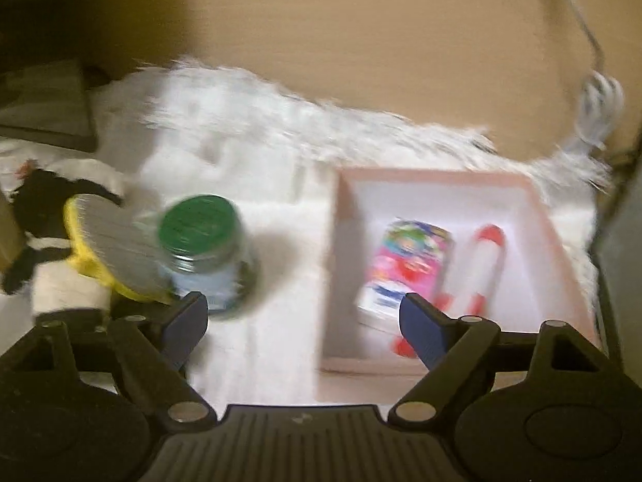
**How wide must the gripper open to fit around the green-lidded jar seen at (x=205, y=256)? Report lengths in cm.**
6.2 centimetres

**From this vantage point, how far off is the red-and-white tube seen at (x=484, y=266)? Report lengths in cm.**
31.2 centimetres

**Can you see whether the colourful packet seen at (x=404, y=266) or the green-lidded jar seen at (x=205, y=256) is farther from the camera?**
the colourful packet

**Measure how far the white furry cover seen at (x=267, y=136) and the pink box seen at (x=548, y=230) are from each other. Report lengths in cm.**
28.2 centimetres

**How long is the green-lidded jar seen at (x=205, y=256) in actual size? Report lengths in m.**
0.092 metres

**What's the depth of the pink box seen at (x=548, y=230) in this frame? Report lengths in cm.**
28.8 centimetres

